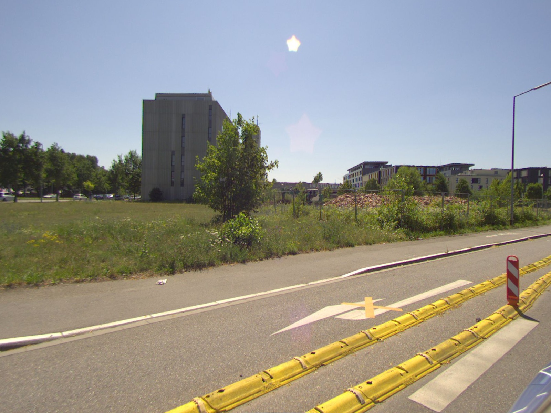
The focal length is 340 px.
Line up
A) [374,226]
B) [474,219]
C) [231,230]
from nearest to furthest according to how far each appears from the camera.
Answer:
[231,230] → [374,226] → [474,219]

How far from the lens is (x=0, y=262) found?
6.52 m

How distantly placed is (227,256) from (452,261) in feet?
19.4

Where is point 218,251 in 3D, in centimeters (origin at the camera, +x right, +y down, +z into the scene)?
(-136, 103, 815)

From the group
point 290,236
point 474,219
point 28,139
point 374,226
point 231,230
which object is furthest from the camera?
point 28,139

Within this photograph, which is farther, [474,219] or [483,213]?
[483,213]

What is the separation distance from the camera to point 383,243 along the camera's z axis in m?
11.9

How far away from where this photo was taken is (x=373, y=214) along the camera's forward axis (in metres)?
17.4

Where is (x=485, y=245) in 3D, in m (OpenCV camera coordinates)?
(7.51, 1.35, 12.24)

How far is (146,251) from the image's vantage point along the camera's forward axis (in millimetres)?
7867

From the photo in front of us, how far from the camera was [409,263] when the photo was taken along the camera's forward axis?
8679 millimetres

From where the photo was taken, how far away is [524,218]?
25.2m

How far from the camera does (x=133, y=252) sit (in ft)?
26.3

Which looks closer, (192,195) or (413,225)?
(413,225)

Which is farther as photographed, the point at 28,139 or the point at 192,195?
the point at 28,139

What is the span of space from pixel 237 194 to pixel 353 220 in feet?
20.6

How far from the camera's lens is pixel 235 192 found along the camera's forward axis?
53.5 ft

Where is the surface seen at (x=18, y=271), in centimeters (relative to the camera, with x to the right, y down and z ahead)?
(-418, 102, 559)

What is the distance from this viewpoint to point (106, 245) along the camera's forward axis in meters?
9.29

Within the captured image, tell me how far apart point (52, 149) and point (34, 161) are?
30.3 ft

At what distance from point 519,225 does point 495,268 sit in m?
17.7

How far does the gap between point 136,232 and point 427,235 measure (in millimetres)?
11428

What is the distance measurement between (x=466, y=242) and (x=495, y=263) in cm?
432
